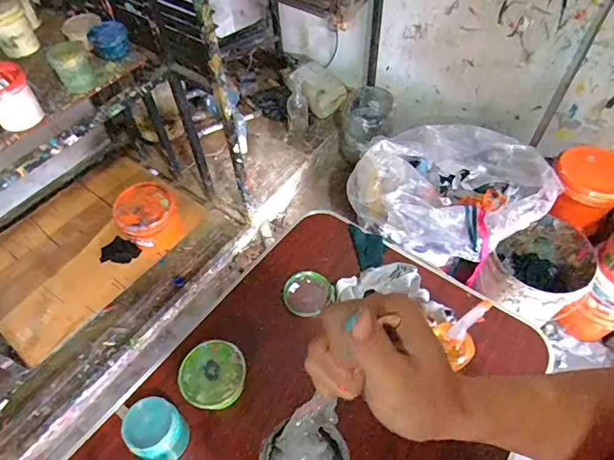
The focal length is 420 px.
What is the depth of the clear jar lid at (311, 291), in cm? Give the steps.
Endpoints: (281, 294), (334, 294)
Physical size ~ 11.1 cm
Size in pixels = 334 - 281 = 53 px
Distance from the camera = focal length * physical size / size in pixels = 420 * 11.1 / 53 = 88.0 cm
